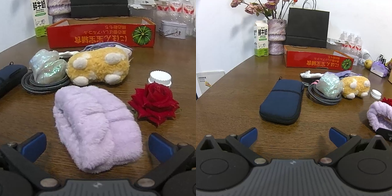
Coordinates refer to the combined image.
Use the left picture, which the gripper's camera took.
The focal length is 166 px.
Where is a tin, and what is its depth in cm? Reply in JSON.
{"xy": [174, 29], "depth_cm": 57.8}
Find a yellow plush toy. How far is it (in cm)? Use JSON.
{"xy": [98, 67], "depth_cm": 25.2}
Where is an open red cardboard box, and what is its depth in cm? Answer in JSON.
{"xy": [101, 34], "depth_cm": 45.7}
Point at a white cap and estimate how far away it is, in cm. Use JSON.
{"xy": [161, 78], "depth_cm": 25.7}
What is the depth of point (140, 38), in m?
0.450
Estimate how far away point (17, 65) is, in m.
0.313
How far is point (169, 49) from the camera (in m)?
0.453
